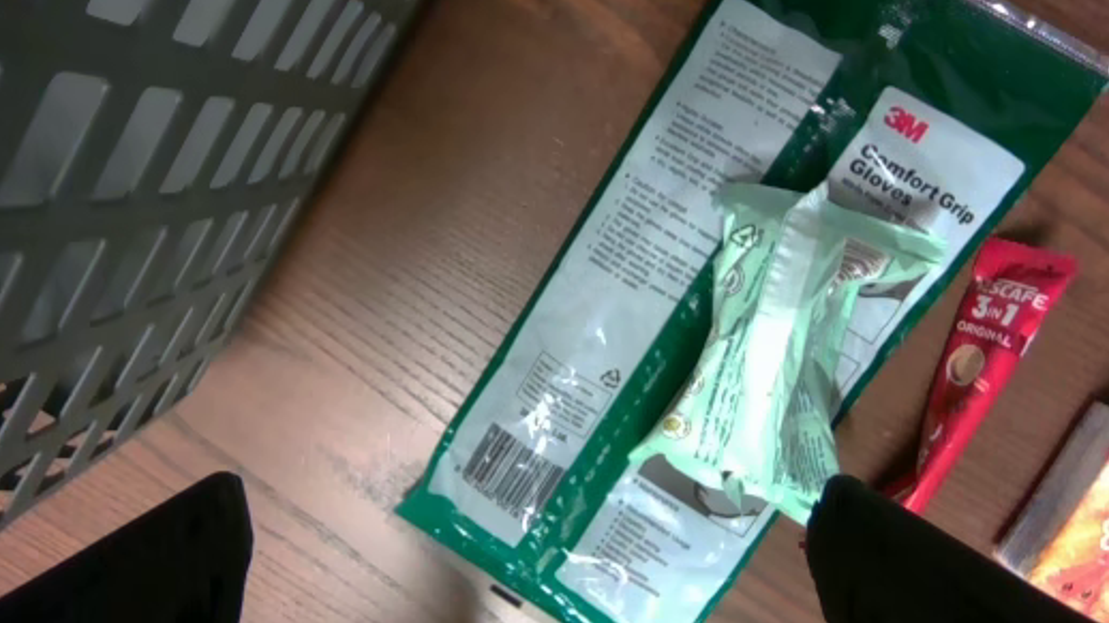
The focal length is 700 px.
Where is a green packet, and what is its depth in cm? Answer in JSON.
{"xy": [743, 437], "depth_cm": 24.6}
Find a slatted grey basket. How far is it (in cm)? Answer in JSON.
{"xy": [116, 39], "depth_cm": 11.5}
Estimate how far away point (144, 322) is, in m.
0.20
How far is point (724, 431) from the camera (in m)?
0.25
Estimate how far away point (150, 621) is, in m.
0.08
